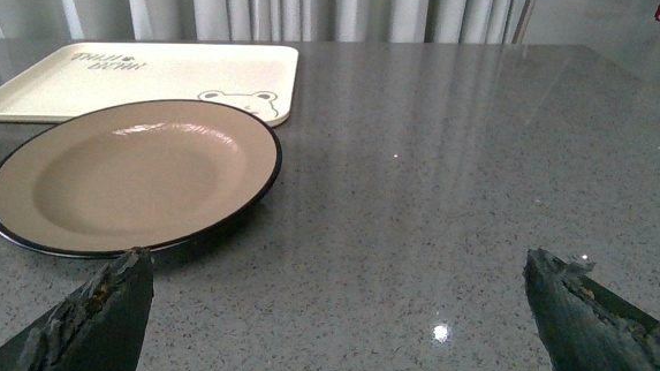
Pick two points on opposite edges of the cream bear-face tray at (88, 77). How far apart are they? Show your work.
Real span ≈ 37.6 cm
Edges: (8, 81), (293, 85)
Span in the image = sqrt((293 - 8)^2 + (85 - 81)^2) = 285 px
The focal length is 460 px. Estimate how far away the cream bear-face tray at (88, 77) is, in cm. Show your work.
Distance = focal length * real span / span in the image = 460 * 37.6 / 285 = 60.7 cm
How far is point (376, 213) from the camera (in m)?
0.381
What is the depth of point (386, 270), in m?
0.325
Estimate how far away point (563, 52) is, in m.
0.739
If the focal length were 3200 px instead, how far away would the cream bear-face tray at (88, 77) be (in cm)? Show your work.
Distance = focal length * real span / span in the image = 3200 * 37.6 / 285 = 422.2 cm
